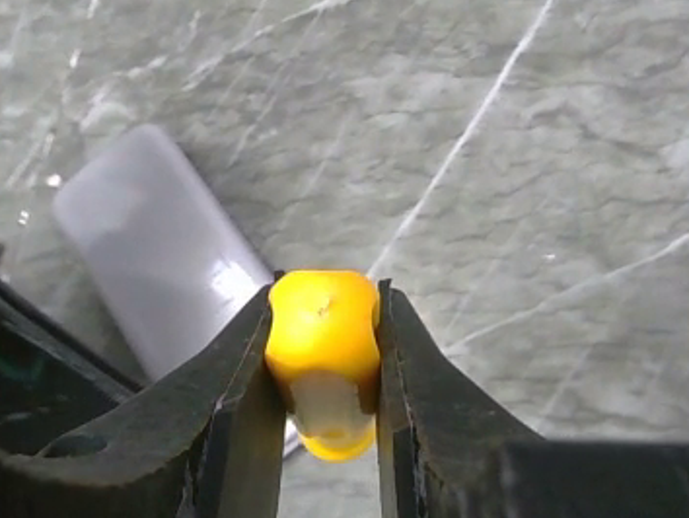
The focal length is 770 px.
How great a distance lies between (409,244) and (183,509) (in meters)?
0.21

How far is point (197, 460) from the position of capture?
0.08m

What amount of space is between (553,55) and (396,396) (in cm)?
21.0

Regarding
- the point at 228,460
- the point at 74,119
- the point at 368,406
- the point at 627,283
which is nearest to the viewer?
the point at 228,460

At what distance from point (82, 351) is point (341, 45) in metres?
0.15

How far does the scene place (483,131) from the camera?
0.28m

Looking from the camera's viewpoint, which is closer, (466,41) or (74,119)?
(466,41)

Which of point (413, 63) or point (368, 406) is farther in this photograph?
point (413, 63)

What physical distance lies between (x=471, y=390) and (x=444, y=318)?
0.553 ft

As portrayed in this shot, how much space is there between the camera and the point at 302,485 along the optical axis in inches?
10.35

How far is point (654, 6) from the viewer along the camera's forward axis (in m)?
0.27

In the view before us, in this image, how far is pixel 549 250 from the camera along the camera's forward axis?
259mm

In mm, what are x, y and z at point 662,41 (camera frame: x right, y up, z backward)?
(114, 77, -265)

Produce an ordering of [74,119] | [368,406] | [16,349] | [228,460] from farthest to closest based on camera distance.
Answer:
[74,119] → [16,349] → [368,406] → [228,460]

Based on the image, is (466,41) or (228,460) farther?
(466,41)

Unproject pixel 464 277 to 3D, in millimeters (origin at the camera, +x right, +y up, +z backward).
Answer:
(41, -6, -265)

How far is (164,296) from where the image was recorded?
0.954ft

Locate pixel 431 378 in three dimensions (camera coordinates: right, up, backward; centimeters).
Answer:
(1.1, -1.5, -9.9)

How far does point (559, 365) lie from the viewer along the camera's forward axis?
250 millimetres

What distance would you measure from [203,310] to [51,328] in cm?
7.0

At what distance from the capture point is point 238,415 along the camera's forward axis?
97mm

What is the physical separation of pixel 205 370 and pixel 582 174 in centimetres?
19.3

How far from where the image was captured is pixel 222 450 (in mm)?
87
